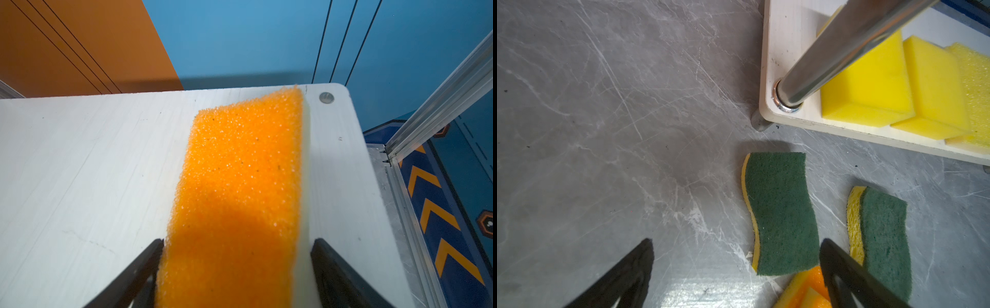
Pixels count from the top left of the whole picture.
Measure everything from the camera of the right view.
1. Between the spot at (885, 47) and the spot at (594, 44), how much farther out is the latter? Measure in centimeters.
2.8
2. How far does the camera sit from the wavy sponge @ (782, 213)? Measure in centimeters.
17.4
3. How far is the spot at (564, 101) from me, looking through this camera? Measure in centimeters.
16.4
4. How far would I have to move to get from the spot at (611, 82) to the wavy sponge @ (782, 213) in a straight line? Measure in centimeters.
21.5
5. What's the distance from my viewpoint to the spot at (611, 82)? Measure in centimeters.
17.7
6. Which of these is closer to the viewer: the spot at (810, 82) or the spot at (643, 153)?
spot at (810, 82)
